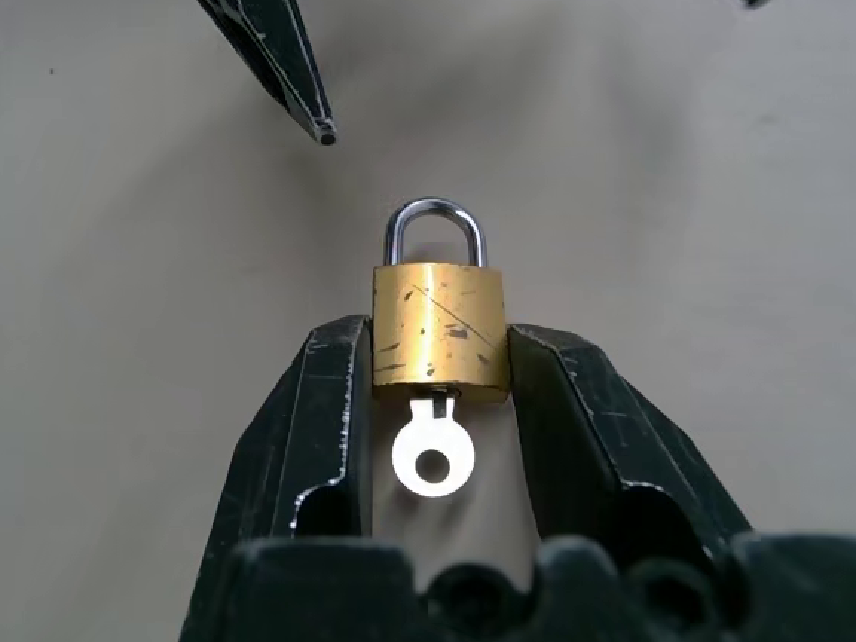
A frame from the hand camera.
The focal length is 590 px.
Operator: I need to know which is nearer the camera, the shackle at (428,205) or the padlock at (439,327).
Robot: The padlock.
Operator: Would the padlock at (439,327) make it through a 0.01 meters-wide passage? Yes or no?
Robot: No.
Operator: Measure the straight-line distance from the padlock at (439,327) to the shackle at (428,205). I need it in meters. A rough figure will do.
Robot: 0.03 meters.
